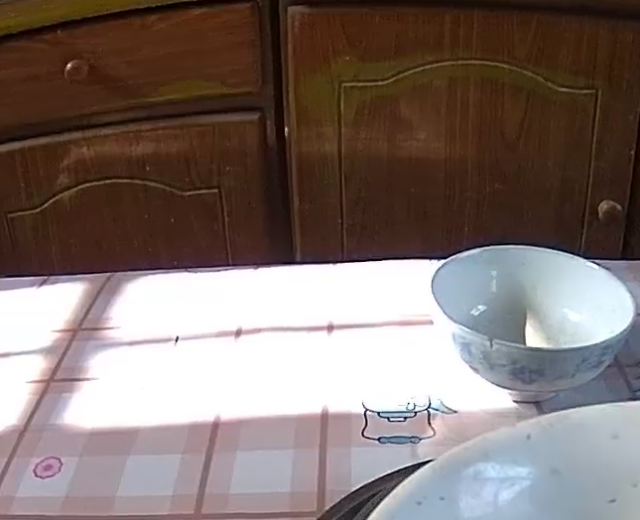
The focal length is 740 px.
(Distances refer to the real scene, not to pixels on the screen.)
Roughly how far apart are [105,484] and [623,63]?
63.0 cm

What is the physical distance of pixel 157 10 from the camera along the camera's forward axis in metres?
0.728

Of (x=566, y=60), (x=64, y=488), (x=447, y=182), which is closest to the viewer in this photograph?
(x=64, y=488)

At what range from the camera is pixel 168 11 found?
2.388 feet

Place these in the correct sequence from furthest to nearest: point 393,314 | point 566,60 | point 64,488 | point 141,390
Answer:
1. point 566,60
2. point 393,314
3. point 141,390
4. point 64,488

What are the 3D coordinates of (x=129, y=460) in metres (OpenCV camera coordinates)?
(-0.115, 0.113, 0.417)

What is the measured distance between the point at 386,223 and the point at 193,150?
0.733ft

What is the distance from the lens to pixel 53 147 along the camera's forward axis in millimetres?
791

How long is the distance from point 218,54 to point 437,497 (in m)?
0.667

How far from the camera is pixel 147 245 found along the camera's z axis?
0.836 metres

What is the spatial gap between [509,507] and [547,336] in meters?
0.334

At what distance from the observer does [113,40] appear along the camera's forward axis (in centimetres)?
74.0

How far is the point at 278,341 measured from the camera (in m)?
0.521

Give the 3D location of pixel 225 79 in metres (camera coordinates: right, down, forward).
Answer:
(-0.101, -0.191, 0.758)

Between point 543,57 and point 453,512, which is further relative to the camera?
point 543,57

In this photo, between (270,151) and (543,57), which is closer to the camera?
(543,57)

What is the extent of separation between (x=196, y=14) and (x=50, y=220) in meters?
0.287

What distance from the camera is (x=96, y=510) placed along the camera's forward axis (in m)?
0.380

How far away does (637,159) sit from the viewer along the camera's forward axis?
0.750m

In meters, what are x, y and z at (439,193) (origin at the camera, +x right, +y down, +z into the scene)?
(0.125, -0.073, 0.785)

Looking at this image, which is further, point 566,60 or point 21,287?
point 566,60

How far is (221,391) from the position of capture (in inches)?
18.60

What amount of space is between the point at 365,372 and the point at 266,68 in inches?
16.27
